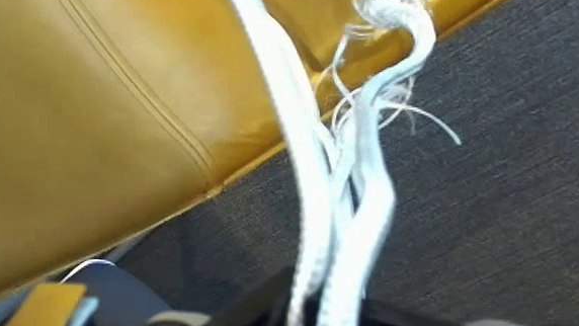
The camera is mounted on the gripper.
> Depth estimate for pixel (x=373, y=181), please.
17.1 centimeters, roughly.
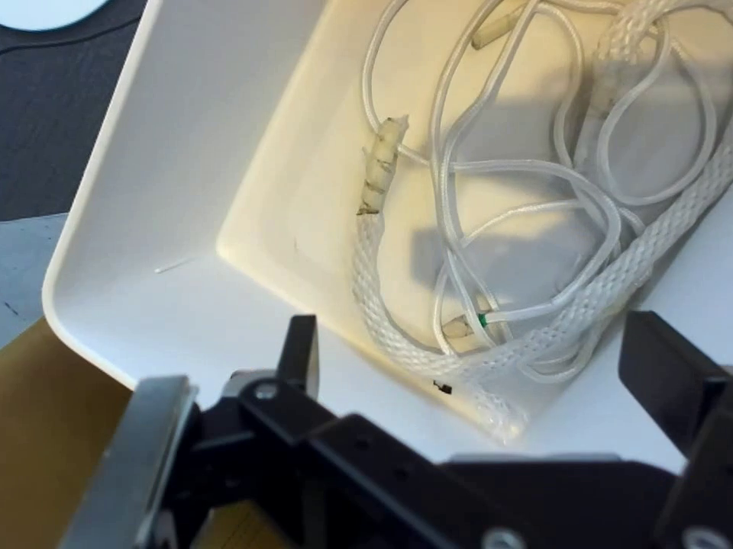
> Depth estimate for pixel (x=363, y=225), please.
38.2 centimeters, roughly.
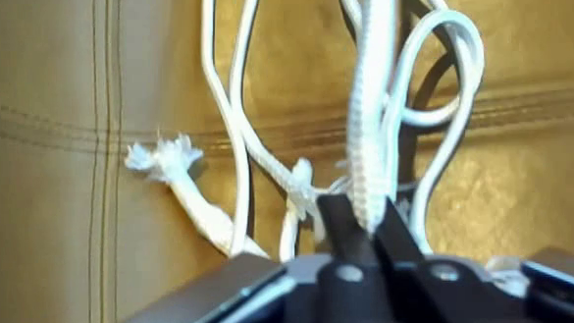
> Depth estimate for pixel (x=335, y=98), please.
36.0 centimeters, roughly.
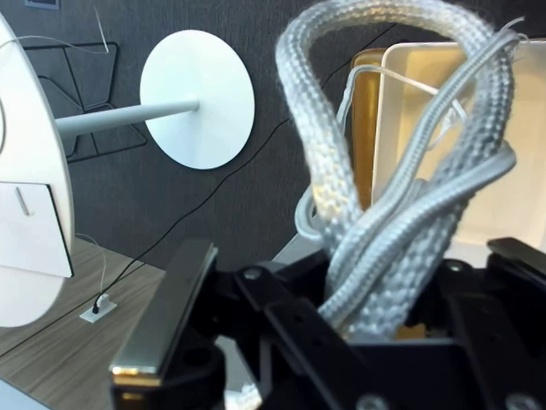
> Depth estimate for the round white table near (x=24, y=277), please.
91.8 centimeters, roughly.
